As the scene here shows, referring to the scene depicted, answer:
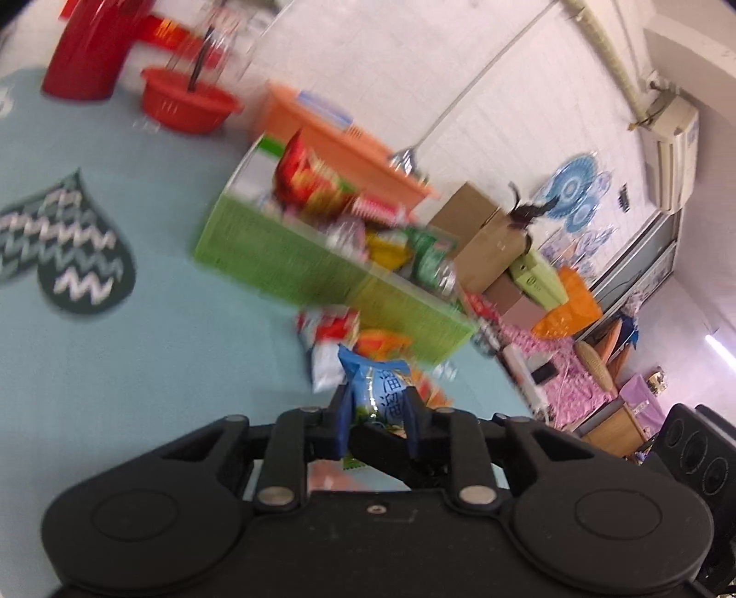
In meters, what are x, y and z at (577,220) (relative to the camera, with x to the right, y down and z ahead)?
(0.876, -0.417, 1.281)

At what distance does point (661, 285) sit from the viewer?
9.277ft

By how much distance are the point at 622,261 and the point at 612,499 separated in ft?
7.990

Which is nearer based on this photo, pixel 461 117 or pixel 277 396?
pixel 277 396

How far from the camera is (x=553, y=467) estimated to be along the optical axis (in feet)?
0.213

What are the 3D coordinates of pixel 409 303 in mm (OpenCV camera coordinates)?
(29, -11, 307)

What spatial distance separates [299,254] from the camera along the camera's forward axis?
25.6 cm

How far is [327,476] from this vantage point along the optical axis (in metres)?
0.195

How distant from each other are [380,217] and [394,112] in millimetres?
486

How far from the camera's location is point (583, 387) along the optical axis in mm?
1342

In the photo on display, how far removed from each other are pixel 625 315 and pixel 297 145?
3234mm

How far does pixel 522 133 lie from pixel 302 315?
89.0 cm

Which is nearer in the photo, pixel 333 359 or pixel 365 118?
pixel 333 359

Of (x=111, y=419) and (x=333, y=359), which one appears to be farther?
(x=333, y=359)

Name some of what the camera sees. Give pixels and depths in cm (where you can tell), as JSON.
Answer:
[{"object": "green box", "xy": [295, 258], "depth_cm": 25.8}, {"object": "red basket", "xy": [189, 99], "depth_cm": 33.0}, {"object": "blue snack packet", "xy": [375, 382], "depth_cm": 15.5}, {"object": "dark zigzag mat", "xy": [74, 244]}]

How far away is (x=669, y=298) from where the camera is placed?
2.733m

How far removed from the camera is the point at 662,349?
8.903 ft

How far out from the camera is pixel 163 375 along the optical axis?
0.167 m
